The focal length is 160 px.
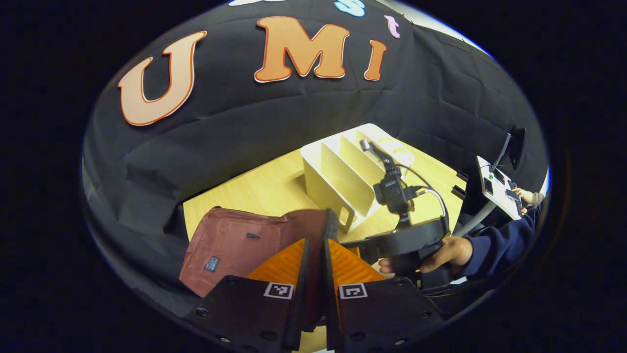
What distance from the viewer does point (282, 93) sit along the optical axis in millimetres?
439

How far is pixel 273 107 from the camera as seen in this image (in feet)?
1.533

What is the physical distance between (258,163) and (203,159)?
0.250 meters

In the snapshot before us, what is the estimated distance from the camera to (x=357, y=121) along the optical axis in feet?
2.723

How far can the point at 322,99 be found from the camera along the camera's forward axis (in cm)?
56.1

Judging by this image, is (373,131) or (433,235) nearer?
(433,235)

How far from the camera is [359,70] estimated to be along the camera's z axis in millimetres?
525

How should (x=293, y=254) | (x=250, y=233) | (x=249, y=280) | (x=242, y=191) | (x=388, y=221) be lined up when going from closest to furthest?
(x=249, y=280), (x=293, y=254), (x=250, y=233), (x=388, y=221), (x=242, y=191)

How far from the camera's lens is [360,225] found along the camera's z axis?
1.493ft

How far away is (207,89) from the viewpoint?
283mm

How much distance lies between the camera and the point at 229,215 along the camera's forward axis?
0.380 meters

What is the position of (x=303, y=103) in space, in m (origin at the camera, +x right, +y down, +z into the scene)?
(-0.036, -0.327, 0.524)

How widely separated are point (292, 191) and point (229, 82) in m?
0.466

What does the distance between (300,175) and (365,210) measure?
30.0 cm

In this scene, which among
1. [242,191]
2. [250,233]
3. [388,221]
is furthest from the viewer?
[242,191]

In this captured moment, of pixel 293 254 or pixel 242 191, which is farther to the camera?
pixel 242 191

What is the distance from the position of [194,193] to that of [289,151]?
489mm

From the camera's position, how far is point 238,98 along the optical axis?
365 mm

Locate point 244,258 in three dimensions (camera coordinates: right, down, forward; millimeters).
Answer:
(-167, 216, 312)

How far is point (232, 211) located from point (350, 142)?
43.2cm

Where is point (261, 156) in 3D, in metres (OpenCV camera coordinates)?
(-0.215, -0.113, 0.625)

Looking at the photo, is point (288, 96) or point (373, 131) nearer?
point (288, 96)

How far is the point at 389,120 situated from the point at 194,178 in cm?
130.4
